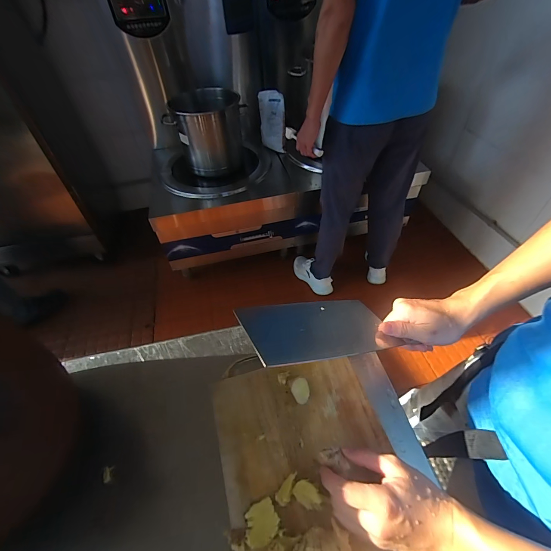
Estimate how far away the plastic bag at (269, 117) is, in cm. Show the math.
Opposite edges: (270, 89), (275, 152)
Physical span ≈ 30.5 cm
Span in the image = √((275 - 270)² + (152 - 89)²) = 63 px
Focal length ≈ 300 px
Depth = focal length × physical span / span in the image = 300 × 30.5 / 63 = 145.2 cm
